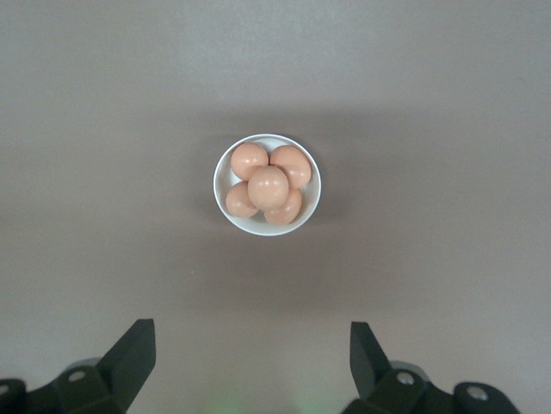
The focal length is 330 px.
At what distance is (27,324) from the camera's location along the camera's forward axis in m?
0.505

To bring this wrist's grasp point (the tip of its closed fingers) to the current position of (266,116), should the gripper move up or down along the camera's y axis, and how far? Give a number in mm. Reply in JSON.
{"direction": "up", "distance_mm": 165}

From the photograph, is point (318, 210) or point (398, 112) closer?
point (398, 112)

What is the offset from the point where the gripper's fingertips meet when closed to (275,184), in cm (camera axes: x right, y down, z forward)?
(0.9, -8.5, 18.9)

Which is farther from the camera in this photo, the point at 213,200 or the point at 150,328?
the point at 213,200

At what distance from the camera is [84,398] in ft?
0.314

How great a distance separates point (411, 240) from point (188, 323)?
1.123 feet

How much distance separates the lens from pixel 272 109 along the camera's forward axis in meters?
0.378

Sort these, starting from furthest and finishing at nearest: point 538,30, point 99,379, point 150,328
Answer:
point 538,30, point 150,328, point 99,379

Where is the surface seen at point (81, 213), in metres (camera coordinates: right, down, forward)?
(-0.257, 0.007, 0.433)

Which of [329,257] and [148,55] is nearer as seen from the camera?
[148,55]

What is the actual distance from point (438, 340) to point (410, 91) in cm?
35.9

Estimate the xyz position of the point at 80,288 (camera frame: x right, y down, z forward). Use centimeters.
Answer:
(-28.5, 11.6, 47.7)

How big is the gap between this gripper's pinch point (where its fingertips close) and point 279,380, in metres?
0.430

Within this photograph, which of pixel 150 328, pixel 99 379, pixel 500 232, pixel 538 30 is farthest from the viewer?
pixel 500 232

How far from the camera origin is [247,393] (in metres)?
0.543

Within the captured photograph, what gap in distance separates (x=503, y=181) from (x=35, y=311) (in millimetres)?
672

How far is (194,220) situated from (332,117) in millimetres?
215

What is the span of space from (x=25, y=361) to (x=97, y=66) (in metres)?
0.482

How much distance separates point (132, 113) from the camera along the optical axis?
38.4 centimetres

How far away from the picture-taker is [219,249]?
449 millimetres

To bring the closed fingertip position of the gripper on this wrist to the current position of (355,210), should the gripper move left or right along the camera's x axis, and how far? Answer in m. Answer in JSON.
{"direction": "right", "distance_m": 0.110}

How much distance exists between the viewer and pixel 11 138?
39.8 cm

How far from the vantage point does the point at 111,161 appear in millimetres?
406

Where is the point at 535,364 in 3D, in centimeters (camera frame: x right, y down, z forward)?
(39.1, 23.6, 50.0)

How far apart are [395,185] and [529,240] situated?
19.9cm

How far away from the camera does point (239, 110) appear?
38.0 centimetres
